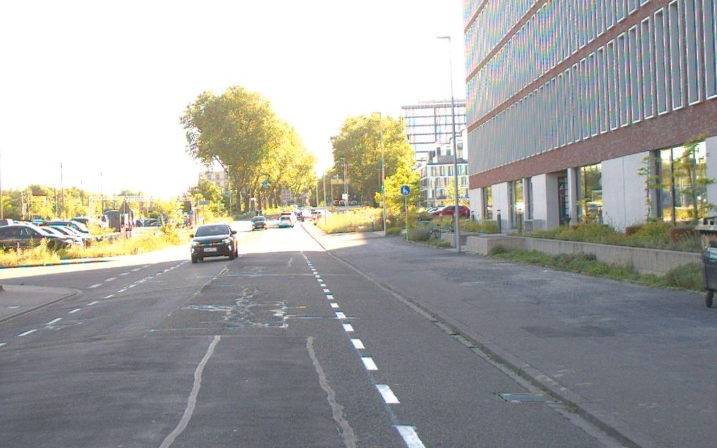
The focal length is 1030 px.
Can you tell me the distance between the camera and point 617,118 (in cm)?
3625

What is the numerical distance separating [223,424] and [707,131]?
22951 mm

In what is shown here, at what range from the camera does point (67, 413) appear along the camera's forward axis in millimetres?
7927

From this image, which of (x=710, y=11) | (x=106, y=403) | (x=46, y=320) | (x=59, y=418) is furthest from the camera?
(x=710, y=11)

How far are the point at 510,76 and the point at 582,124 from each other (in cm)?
1603

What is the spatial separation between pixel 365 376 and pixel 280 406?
194 centimetres

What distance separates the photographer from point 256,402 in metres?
8.43

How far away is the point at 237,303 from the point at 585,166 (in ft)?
84.7

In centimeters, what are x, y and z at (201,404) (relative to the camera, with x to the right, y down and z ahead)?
(-129, 140, 840)

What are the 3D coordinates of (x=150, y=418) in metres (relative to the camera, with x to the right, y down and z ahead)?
(-1.57, 1.40, 7.70)

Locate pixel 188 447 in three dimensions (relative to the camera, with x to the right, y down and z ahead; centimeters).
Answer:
(-113, 142, 682)

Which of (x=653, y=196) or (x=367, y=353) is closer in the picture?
(x=367, y=353)

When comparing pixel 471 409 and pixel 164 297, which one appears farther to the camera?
pixel 164 297

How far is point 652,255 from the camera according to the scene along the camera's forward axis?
23.1 metres

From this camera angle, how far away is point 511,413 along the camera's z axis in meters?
8.30

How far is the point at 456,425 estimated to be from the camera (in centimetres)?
775

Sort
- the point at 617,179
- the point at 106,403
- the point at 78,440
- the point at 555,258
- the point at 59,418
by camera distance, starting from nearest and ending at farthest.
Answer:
the point at 78,440
the point at 59,418
the point at 106,403
the point at 555,258
the point at 617,179

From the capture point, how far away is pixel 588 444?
23.8 feet

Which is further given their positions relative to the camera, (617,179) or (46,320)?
(617,179)

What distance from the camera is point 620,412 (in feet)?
27.0

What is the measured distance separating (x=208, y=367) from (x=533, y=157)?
42.9 m

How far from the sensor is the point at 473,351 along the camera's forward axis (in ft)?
39.5

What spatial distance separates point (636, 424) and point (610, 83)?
99.9 feet
